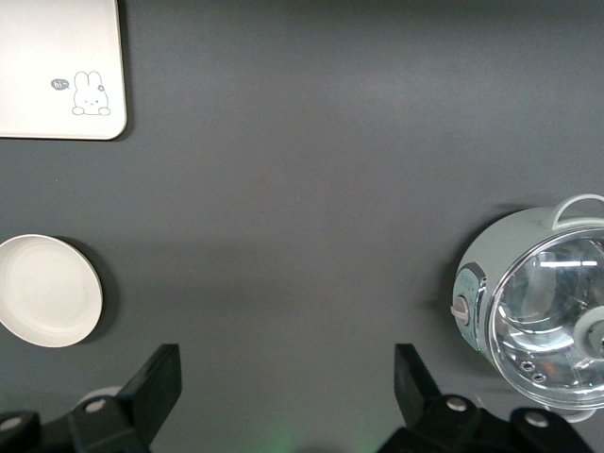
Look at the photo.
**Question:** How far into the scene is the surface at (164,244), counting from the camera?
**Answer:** 0.592 m

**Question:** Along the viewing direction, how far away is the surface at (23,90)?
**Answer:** 0.549 m

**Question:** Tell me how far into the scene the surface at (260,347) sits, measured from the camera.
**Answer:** 0.623 m

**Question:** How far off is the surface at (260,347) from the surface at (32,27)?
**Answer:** 0.598 m

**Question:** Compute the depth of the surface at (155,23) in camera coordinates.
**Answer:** 0.520 m

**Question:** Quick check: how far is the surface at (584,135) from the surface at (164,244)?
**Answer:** 0.653 m

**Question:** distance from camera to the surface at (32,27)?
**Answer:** 0.528 m

